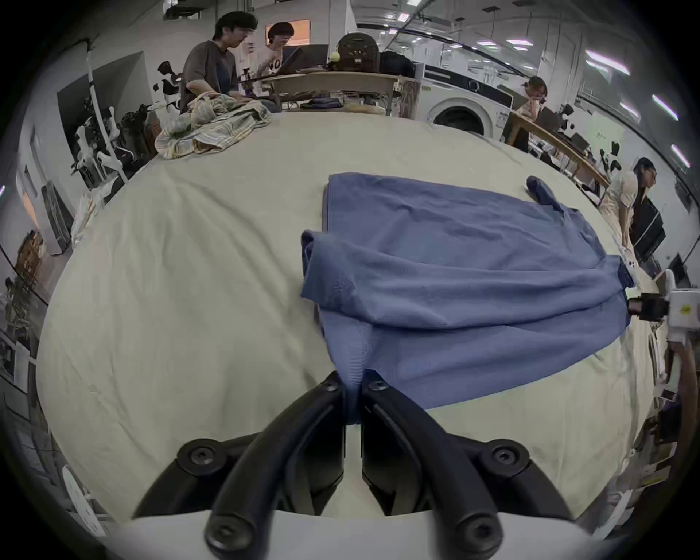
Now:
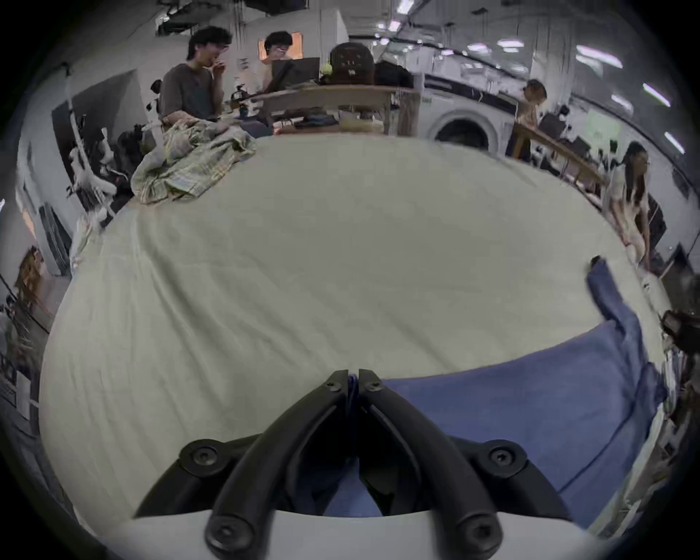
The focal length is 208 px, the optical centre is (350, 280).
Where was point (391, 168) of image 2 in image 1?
[386, 137]
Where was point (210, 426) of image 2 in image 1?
[232, 279]
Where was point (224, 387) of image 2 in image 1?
[250, 251]
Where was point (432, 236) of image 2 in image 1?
[412, 177]
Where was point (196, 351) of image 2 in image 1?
[229, 233]
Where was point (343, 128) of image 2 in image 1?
[348, 109]
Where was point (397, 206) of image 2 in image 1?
[387, 159]
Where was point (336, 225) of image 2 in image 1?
[341, 166]
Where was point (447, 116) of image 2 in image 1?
[445, 104]
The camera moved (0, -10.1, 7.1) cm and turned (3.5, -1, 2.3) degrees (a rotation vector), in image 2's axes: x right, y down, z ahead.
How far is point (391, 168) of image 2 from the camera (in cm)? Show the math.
In image 1: (386, 137)
Lens distortion: too large to triangulate
Estimated depth ≈ 36.6 cm
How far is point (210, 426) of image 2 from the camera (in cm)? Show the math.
In image 1: (232, 279)
Lens distortion: too large to triangulate
Estimated depth ≈ 11.3 cm
